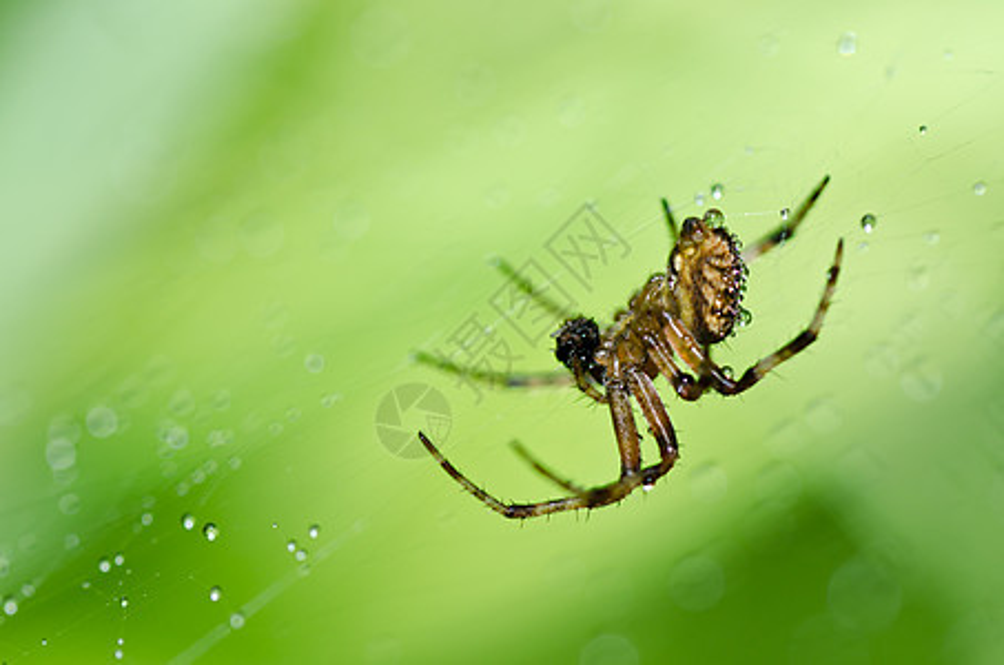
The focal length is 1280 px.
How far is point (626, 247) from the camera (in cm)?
4.5
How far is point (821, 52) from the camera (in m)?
0.046
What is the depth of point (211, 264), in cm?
4.2
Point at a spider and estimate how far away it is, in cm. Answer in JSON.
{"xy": [648, 353], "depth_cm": 4.9}
